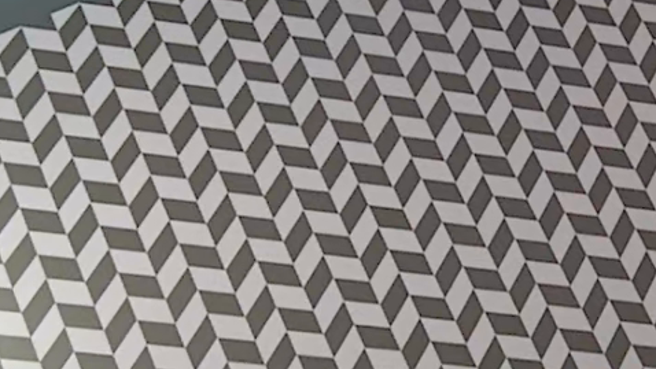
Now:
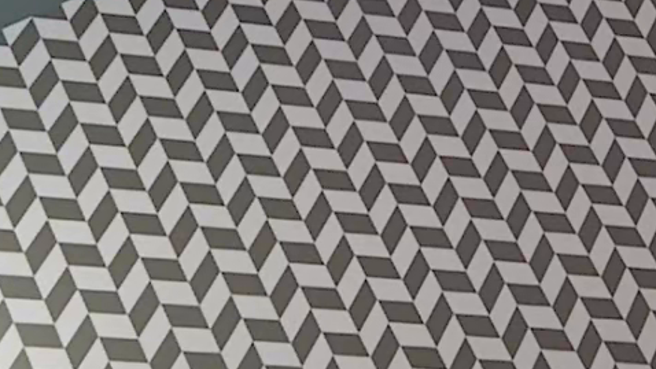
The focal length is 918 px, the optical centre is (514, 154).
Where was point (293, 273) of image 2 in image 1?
[327, 265]
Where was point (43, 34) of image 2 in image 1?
[90, 20]
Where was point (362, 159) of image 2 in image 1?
[399, 155]
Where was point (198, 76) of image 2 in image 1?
[240, 66]
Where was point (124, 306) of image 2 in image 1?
[162, 291]
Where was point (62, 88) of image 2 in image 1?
[107, 74]
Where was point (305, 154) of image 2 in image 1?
[343, 148]
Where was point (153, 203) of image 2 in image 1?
[192, 191]
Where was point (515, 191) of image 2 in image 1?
[549, 192]
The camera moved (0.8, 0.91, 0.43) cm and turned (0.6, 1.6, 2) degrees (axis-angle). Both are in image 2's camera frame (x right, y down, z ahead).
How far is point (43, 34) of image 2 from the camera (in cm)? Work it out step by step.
Match in image 1: (90, 20)
Lens distortion: small, but non-square pixels can throw off triangulation
Depth by eye ≈ 73.5 cm
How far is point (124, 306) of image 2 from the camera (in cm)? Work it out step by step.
Match in image 1: (162, 291)
Lens distortion: small, but non-square pixels can throw off triangulation
Depth by eye ≈ 69.7 cm
